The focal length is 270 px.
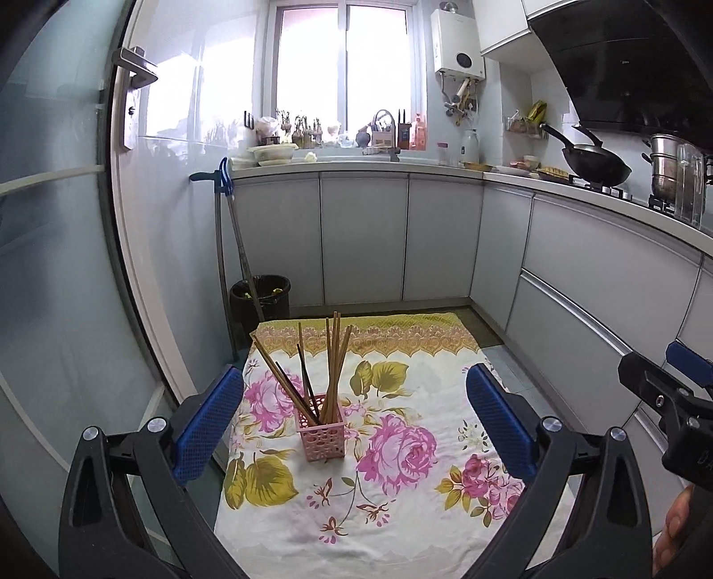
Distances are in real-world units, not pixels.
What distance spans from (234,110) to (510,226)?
4.574ft

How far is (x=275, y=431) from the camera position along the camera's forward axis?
460mm

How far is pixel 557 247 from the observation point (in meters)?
0.778

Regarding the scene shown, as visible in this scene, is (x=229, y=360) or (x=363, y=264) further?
(x=363, y=264)

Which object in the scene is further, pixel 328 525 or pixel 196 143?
pixel 196 143

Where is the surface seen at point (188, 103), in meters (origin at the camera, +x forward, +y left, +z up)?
(0.581, 0.523, 0.583)

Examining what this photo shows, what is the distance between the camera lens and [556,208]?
754 mm

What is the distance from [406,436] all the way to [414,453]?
43mm

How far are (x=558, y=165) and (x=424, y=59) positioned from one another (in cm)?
112.6

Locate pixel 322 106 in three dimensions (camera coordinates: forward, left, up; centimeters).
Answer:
(155.6, 23.6, 126.5)

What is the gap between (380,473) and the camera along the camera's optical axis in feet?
1.278

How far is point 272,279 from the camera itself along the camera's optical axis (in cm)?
121.2

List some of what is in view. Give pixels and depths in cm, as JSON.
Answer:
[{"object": "pink holder", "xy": [322, 434], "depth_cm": 38.5}, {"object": "floral worktop", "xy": [401, 512], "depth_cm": 31.6}]

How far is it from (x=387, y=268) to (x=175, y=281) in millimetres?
972

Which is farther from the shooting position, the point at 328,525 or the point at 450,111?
the point at 450,111

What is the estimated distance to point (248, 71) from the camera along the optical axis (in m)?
1.135

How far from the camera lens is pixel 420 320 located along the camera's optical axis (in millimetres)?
813

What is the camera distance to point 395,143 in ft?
5.027
